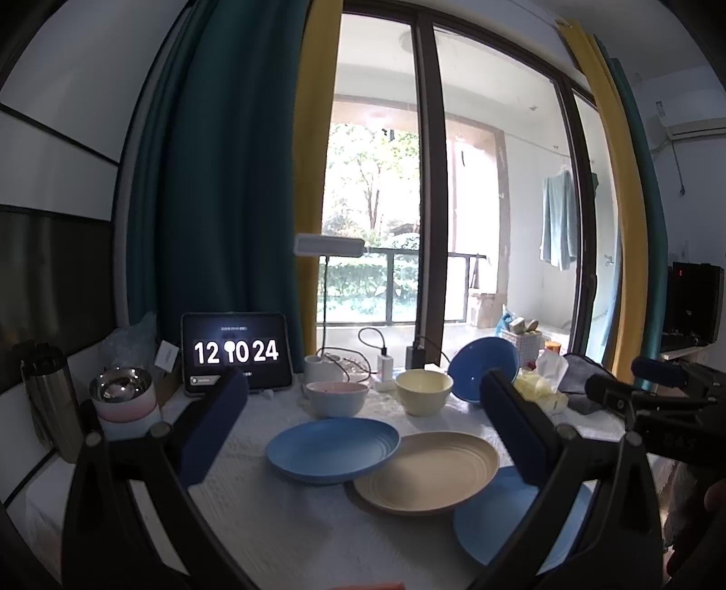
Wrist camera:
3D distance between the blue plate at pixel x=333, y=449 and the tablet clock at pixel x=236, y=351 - 31.1 centimeters
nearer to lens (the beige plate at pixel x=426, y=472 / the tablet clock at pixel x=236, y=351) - The beige plate
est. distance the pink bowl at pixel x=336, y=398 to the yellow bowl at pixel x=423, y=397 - 16.3 centimeters
